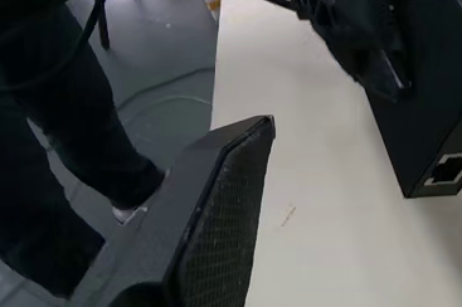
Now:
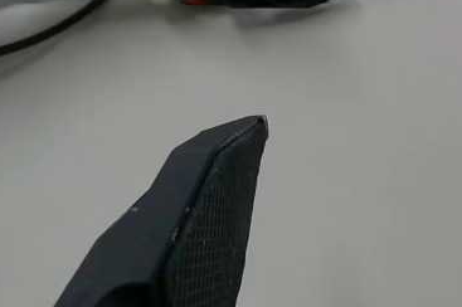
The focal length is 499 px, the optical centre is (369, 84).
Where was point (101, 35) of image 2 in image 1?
hidden
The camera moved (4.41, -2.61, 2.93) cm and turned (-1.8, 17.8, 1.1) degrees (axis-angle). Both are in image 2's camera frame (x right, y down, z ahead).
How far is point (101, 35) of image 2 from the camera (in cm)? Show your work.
Match in image 1: hidden, so can't triangulate
Depth by eye ~ 29.7 cm
